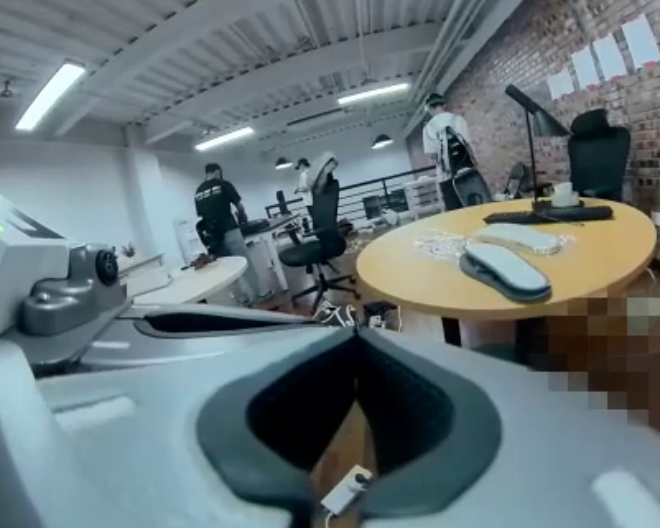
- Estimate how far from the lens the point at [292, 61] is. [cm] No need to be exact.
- Roughly 276 centimetres
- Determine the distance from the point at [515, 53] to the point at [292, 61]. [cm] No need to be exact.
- Roughly 291 centimetres
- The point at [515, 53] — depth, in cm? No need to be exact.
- Roughly 155 centimetres
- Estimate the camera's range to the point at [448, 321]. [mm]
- Roughly 1049 millimetres
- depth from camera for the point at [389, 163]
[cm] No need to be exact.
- Roughly 467 centimetres
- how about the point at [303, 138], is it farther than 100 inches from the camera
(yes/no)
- Yes
